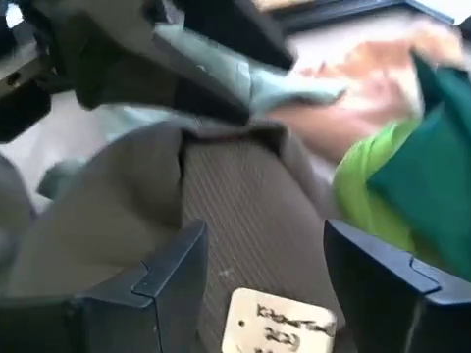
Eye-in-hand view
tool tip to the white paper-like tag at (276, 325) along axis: 1.7 cm
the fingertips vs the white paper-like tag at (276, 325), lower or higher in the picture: Higher
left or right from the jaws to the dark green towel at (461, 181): Right
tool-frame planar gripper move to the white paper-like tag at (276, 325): Right 0.7 cm / down 5.8 cm
